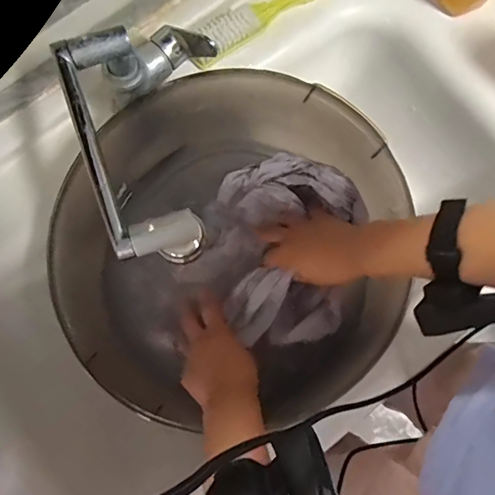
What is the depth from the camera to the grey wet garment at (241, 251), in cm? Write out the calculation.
Opposite edges: (280, 152), (279, 345)
True span across the line of sight: about 22.6 cm
Apparent span = sqrt((280 - 279)^2 + (345 - 152)^2) = 193 px
Focal length: about 460 px
Distance from the camera = focal length * true span / apparent span = 460 * 22.6 / 193 = 53.9 cm
